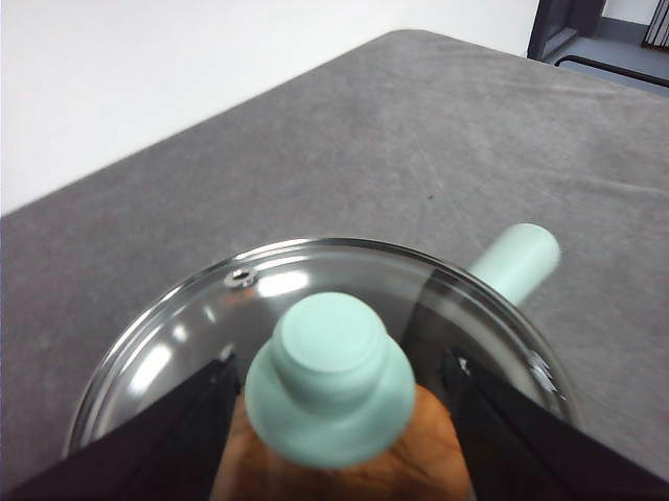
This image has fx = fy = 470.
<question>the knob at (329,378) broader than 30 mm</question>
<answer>yes</answer>
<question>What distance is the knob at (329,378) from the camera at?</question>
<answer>around 11.6 cm</answer>
